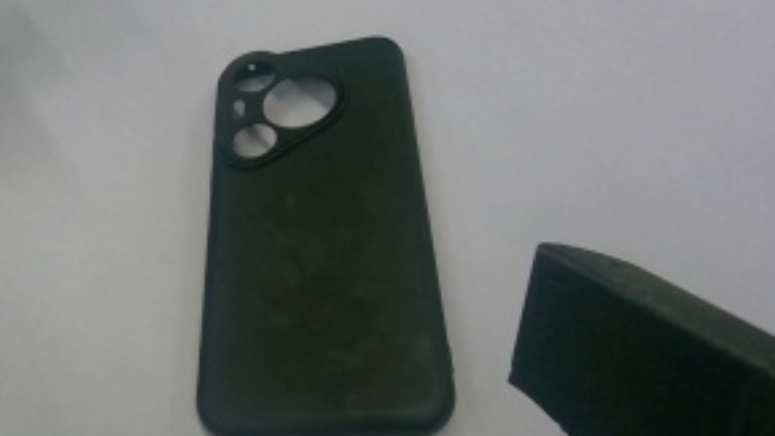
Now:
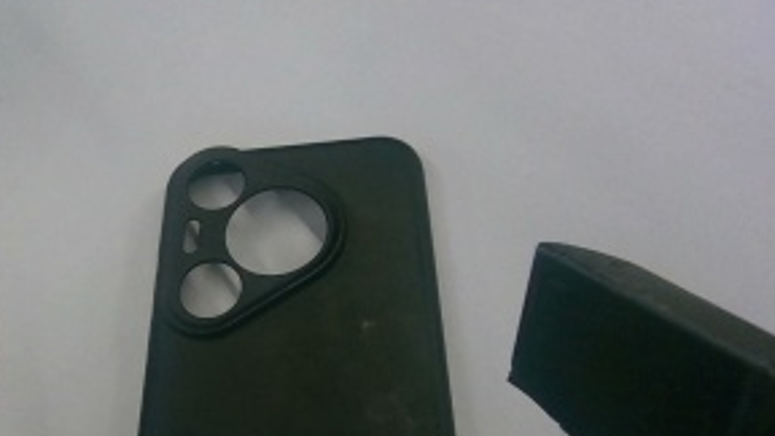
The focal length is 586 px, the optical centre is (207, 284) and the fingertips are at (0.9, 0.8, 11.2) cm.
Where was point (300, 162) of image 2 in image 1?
[314, 58]
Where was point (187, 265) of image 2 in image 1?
[235, 127]
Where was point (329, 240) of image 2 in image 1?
[337, 103]
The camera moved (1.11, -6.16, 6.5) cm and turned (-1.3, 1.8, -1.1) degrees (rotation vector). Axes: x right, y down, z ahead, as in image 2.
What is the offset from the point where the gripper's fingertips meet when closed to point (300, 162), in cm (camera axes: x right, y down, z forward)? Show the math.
Same point in image 1: (314, 58)
Lens distortion: small
Without the rotation = (314, 58) rotated by (1.3, -1.8, 1.1) degrees = (300, 46)
Parallax in y = 46 - 162 = -116 px
Pixels from centre = 46 - 284 = -238 px
Depth = (focal length · move down - pixels from centre · move ahead) / parallax = (586 · (-6.16) - (-238) · 6.5) / (-116) = (-3609.76 - (-1547)) / (-116) = -2062.76 / (-116) = 17.8 cm
Right of the camera = (x - centre x) · depth / focal length = (300 - 207) · 17.8 / 586 = 2.8 cm
Down from the camera = (y - centre y) · depth / focal length = (162 - 284) · 17.8 / 586 = -3.7 cm
Offset = (right, down, depth) - fingertips = (2.8, -3.7, 17.8) - (0.9, 0.8, 11.2) = (1.9, -4.5, 6.6) cm
Between the fingers? no
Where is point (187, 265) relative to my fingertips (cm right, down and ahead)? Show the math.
Same point in image 1: (235, 127)
Lens distortion: small
Without the rotation = (235, 127) rotated by (1.3, -1.8, 1.1) degrees = (220, 113)
Parallax in y = 113 - 265 = -152 px
Pixels from centre = 113 - 284 = -171 px
Depth = (focal length · move down - pixels from centre · move ahead) / parallax = (586 · (-6.16) - (-171) · 6.5) / (-152) = (-3609.76 - (-1111.5)) / (-152) = -2498.26 / (-152) = 16.4 cm
Right of the camera = (x - centre x) · depth / focal length = (187 - 207) · 16.4 / 586 = -0.6 cm
Down from the camera = (y - centre y) · depth / focal length = (265 - 284) · 16.4 / 586 = -0.5 cm
Offset = (right, down, depth) - fingertips = (-0.6, -0.5, 16.4) - (0.9, 0.8, 11.2) = (-1.5, -1.3, 5.2) cm
Between the fingers? no
